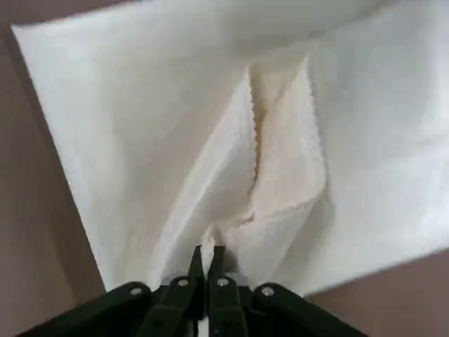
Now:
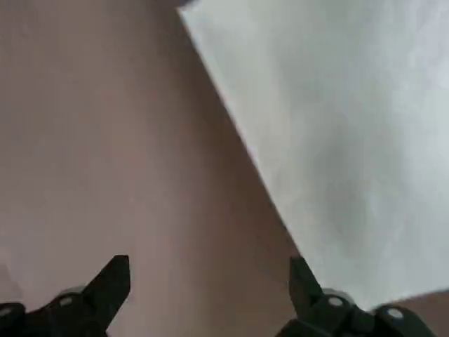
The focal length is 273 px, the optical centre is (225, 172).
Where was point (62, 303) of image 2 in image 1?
on the gripper
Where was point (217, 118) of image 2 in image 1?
[70, 219]
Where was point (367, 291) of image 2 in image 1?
out of view
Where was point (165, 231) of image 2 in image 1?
out of view
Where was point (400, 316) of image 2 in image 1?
on the gripper
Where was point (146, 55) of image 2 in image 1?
out of view
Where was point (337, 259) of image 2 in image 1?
out of view
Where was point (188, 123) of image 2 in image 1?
[19, 221]
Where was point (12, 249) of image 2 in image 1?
out of view
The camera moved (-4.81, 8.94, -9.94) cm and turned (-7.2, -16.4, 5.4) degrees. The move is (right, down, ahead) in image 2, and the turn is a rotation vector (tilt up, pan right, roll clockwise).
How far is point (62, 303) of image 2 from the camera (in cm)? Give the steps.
Match in image 1: it moves with the camera, so can't triangulate
Depth by eye ≈ 9.5 cm
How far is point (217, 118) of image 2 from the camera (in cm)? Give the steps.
Match in image 1: (70, 219)
Lens distortion: small
Without the rotation = (70, 219) rotated by (7.2, 16.4, -5.4) degrees = (165, 190)
Parallax in y = 190 − 118 = 72 px
Pixels from centre = 190 − 172 = 18 px
Depth = (focal length × move down − pixels from centre × move ahead) / parallax = (273 × 8.94 − 18 × (-9.94)) / 72 = (2440.62 − (-178.92)) / 72 = 2619.54 / 72 = 36.4 cm
